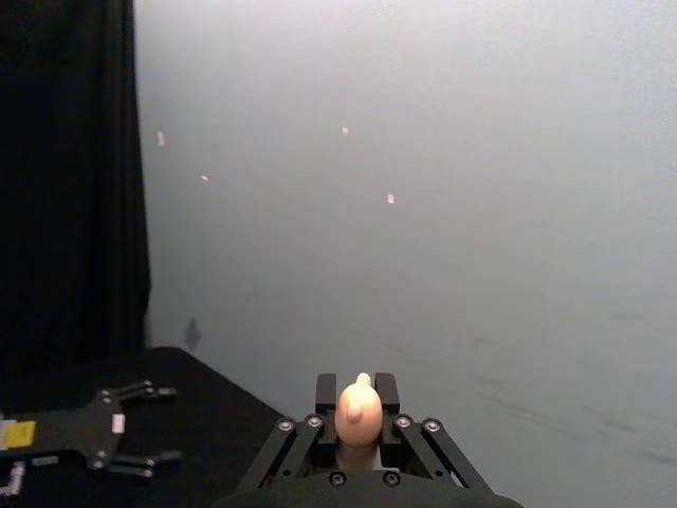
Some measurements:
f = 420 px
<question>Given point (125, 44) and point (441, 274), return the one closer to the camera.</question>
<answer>Point (441, 274)</answer>
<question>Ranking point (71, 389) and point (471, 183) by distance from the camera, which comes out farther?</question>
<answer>Point (71, 389)</answer>
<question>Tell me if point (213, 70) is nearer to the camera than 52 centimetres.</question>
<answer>No</answer>
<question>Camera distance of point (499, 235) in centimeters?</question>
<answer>Approx. 41.6 centimetres</answer>
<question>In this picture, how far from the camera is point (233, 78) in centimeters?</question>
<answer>Approx. 70.0 centimetres</answer>
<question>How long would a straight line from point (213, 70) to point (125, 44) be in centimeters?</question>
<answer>Approx. 34.0 centimetres</answer>
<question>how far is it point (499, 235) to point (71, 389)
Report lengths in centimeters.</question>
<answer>Approx. 73.3 centimetres</answer>
